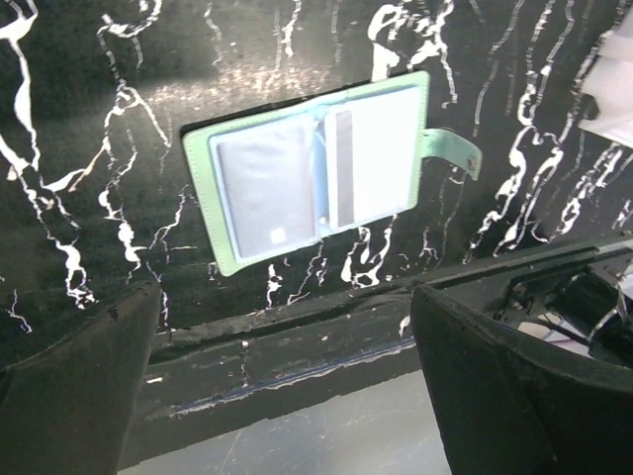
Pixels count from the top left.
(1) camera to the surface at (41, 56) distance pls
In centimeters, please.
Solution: 18.4
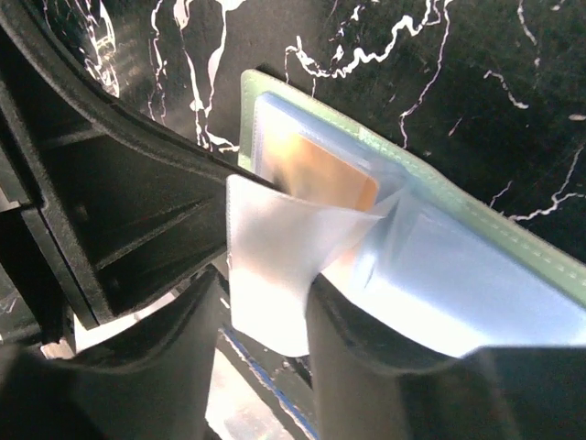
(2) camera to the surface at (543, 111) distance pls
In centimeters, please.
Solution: 9.9
